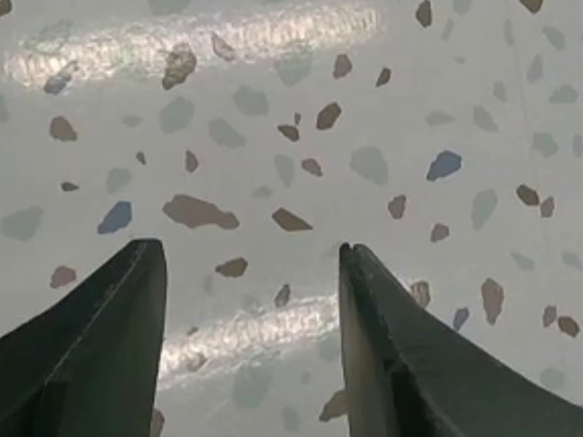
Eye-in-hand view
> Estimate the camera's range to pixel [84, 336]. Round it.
10 centimetres or so.
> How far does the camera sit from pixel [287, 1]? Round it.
That's 33 centimetres.
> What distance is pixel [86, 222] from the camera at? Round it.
Depth: 30 centimetres.
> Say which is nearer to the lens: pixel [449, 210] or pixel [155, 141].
Should be pixel [155, 141].
